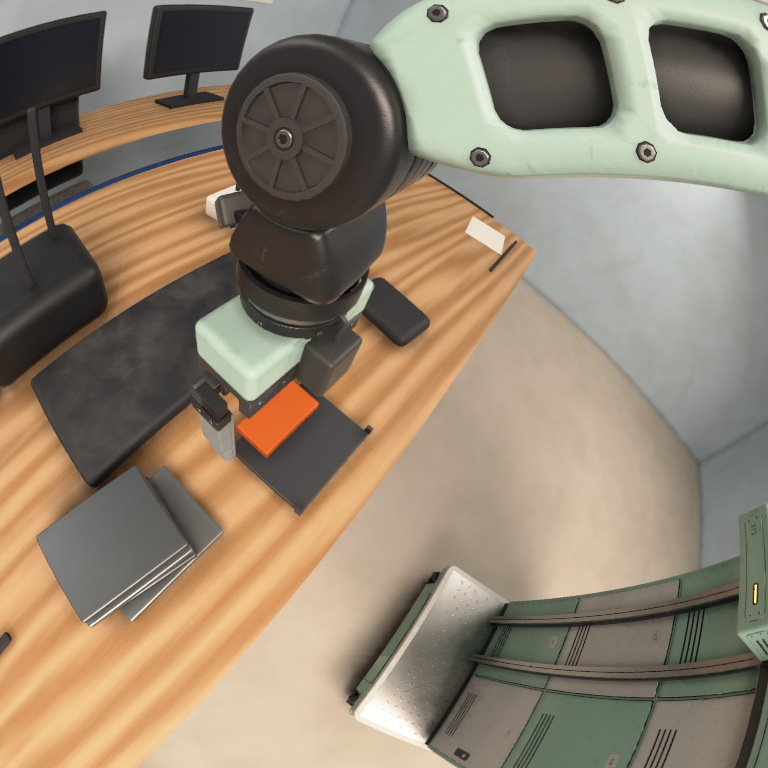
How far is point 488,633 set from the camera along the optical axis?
874 mm

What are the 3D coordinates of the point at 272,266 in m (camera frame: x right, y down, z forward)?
(-0.047, -0.050, 0.135)

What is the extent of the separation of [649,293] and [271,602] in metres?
2.771

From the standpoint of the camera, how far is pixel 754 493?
147.3 centimetres

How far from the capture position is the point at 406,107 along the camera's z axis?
0.245 feet

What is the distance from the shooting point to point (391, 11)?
1522 millimetres

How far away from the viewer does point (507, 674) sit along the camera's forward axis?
653mm

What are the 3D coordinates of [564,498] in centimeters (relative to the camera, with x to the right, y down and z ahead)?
(89.1, 56.5, 148.6)

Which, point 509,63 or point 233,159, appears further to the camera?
point 233,159

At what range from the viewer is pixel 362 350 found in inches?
20.40

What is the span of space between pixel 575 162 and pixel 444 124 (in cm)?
3.7

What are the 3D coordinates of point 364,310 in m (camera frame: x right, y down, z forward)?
(-0.031, -0.116, 0.539)

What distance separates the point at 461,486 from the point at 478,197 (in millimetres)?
2093

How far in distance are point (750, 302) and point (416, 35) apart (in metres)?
2.990

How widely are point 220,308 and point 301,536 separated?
0.902 feet

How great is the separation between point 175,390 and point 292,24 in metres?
2.897

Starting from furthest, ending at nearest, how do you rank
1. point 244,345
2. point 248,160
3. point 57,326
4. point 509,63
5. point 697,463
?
point 697,463 > point 57,326 > point 244,345 > point 248,160 > point 509,63

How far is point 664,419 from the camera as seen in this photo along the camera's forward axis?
93.05 inches

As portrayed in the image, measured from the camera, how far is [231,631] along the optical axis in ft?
0.865

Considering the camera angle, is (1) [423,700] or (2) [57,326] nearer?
(2) [57,326]

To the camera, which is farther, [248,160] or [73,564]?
[73,564]

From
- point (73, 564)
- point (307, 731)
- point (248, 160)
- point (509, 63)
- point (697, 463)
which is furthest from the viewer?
point (697, 463)

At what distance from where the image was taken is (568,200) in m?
1.927
